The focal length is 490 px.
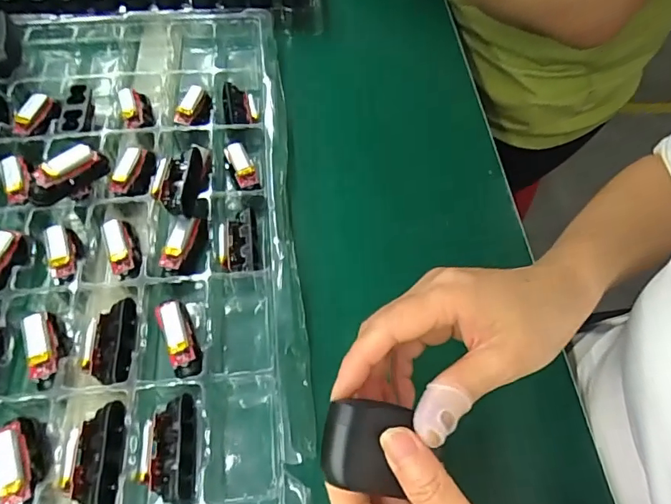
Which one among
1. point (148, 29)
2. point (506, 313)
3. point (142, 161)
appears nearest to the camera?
point (506, 313)

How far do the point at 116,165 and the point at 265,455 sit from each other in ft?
0.842

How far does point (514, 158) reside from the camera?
0.735 meters

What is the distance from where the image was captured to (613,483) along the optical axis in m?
0.321

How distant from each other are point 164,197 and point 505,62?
0.491m

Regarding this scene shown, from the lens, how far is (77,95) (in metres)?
0.426

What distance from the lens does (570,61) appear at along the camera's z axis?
0.638 m

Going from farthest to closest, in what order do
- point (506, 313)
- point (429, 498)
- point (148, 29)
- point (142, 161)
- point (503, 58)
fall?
1. point (503, 58)
2. point (148, 29)
3. point (142, 161)
4. point (506, 313)
5. point (429, 498)

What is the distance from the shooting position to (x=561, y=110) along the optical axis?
675 millimetres

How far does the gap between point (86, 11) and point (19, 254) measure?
0.884ft

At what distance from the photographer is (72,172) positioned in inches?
13.86

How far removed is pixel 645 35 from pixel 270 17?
19.49 inches

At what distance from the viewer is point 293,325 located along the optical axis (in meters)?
0.314

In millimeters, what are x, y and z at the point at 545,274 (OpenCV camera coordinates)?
(109, 11, 253)

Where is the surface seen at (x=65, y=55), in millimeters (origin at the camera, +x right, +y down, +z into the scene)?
(-276, -201, 499)

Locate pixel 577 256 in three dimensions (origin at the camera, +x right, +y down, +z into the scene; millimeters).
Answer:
(137, 2, 276)

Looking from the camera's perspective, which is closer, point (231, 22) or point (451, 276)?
point (451, 276)

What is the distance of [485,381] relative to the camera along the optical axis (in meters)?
0.233

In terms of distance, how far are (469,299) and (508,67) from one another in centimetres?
50.8

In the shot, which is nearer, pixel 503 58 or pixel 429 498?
pixel 429 498

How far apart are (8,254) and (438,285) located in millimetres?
305

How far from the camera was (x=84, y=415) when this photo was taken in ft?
1.013
